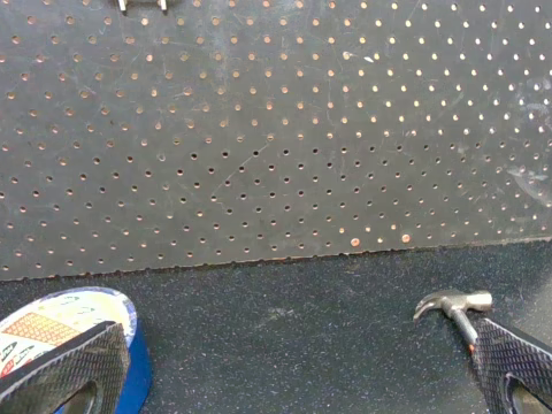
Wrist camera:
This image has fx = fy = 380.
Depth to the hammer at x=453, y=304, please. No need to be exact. About 0.30 m
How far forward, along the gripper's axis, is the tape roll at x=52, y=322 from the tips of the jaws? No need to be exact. About 0.10 m
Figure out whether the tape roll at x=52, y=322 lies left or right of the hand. Left
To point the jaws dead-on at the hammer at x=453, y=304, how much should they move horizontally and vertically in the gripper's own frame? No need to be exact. Right 0.12 m; down 0.13 m
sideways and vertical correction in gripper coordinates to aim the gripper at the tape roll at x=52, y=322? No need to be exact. Left 0.16 m; down 0.10 m
